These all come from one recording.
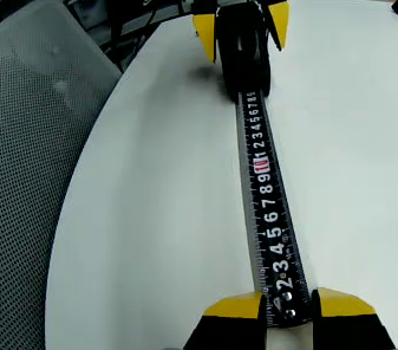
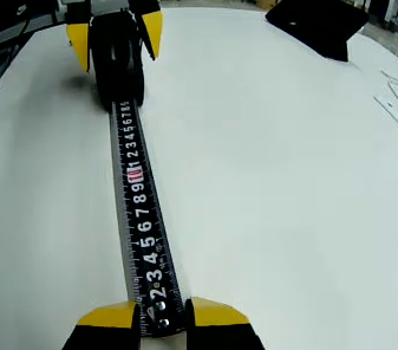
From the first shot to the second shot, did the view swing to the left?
No.
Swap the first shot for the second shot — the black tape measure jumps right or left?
Left.
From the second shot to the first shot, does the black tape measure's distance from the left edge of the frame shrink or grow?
Grow.
